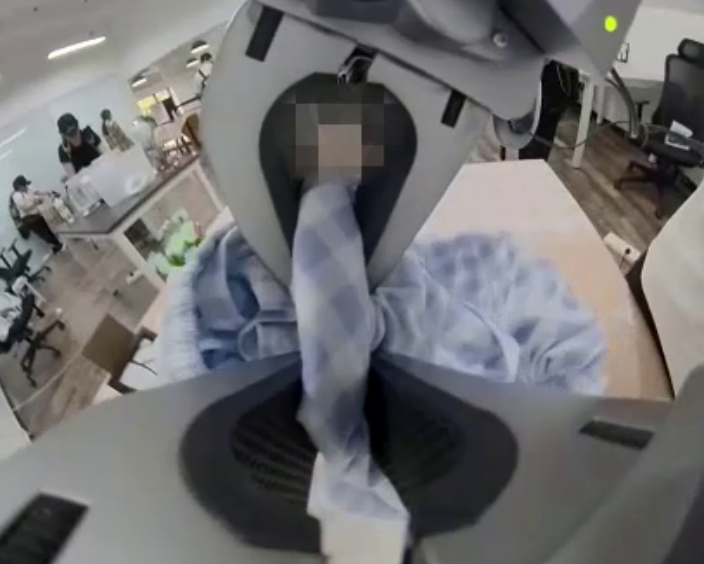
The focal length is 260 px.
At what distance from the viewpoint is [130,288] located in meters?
1.76

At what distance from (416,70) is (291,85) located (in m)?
0.05

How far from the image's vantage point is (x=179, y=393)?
0.05 metres

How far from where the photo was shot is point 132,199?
110.8cm

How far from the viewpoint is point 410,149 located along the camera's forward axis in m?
0.10

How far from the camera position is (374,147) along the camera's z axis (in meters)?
0.10

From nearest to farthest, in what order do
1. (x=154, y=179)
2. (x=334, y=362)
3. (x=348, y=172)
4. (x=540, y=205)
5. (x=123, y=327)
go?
(x=334, y=362)
(x=348, y=172)
(x=123, y=327)
(x=540, y=205)
(x=154, y=179)

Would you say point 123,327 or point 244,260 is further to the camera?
point 123,327

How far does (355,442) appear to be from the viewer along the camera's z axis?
82mm

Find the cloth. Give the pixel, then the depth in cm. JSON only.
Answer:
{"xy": [332, 305], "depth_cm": 8.3}

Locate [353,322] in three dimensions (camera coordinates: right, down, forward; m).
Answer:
(0.001, 0.013, 0.084)

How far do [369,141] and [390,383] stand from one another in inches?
3.64

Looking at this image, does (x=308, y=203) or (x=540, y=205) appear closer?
(x=308, y=203)

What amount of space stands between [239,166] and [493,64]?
108 mm

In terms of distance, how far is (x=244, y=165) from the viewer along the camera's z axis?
94 millimetres

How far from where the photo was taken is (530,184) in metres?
0.55

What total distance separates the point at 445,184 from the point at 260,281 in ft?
0.31

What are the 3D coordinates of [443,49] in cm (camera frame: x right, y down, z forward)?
(3.4, -7.7, 6.5)
